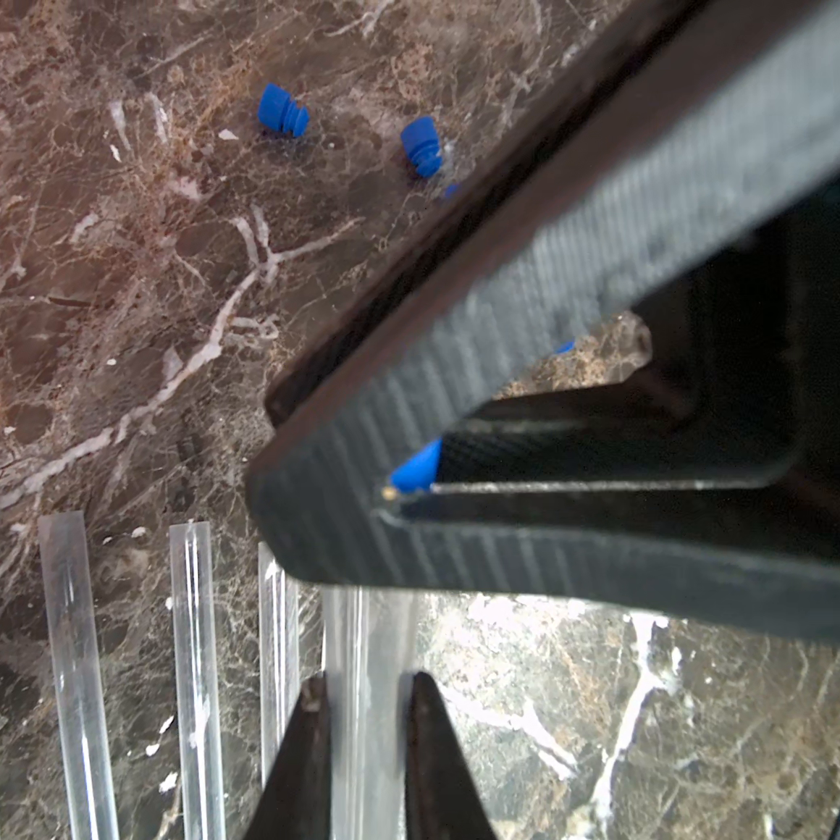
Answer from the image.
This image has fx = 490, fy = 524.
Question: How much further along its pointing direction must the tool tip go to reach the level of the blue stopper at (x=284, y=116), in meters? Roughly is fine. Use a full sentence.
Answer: Projected onto the approach axis, the distance from the fingertips to the blue stopper at (x=284, y=116) comes to 0.18 meters.

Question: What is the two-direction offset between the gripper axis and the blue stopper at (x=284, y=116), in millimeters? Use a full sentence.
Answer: The sideways and vertical offset from the gripper's axis to the blue stopper at (x=284, y=116) is 32 millimeters left and 104 millimeters up.

